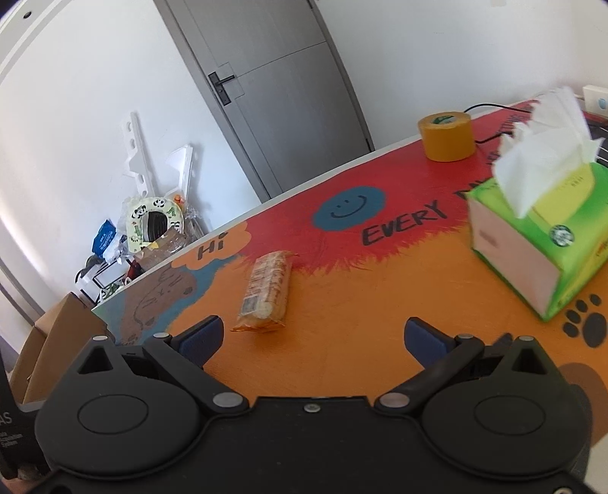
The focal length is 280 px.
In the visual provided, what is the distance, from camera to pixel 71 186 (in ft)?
4.725

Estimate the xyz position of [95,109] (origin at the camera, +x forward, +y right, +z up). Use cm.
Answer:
(124.8, -138.4, 90.4)

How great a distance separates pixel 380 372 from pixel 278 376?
7.7cm

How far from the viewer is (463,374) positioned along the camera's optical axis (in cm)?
7.0

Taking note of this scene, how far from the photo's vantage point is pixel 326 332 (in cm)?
21.5

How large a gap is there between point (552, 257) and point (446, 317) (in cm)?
8.8

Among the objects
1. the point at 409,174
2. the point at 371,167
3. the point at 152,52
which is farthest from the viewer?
the point at 152,52

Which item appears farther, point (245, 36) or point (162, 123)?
point (162, 123)

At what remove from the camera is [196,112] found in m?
1.466

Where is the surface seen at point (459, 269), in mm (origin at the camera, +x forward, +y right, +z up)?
(205, 118, -15)

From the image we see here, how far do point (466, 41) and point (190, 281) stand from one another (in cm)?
87.2

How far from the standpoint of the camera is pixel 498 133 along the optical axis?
34.0 cm

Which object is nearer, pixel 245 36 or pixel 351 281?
pixel 351 281

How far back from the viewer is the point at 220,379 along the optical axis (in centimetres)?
21.5

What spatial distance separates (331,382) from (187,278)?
275 mm

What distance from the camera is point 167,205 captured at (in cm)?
141.8

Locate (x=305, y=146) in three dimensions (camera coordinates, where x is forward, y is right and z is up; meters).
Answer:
(1.738, -0.043, 0.669)

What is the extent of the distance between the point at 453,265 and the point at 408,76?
1.053 meters

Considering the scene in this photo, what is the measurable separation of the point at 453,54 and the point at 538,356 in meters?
0.903

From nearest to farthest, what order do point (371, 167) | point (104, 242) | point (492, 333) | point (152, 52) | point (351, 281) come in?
point (492, 333) → point (351, 281) → point (371, 167) → point (152, 52) → point (104, 242)

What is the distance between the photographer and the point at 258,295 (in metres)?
0.244

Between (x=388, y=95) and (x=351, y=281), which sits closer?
(x=351, y=281)

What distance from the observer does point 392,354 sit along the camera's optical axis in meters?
0.177
